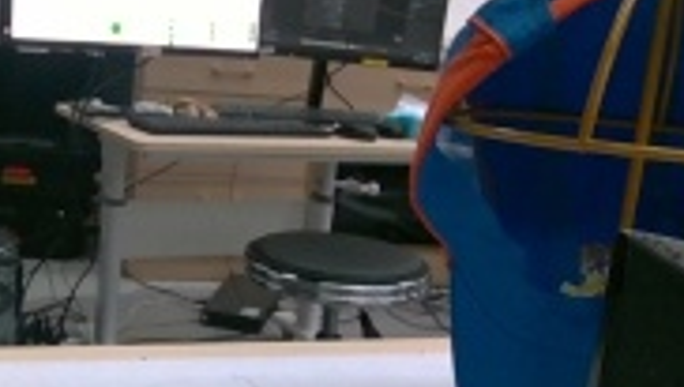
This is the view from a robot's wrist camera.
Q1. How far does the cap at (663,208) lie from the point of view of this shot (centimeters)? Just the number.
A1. 41.3

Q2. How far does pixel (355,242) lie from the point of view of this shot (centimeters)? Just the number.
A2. 153.8

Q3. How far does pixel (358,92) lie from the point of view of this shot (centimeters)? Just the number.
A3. 282.0

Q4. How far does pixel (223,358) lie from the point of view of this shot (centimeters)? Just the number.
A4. 52.6

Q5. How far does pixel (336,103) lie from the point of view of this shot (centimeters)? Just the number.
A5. 273.5

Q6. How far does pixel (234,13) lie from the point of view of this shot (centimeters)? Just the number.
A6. 187.9

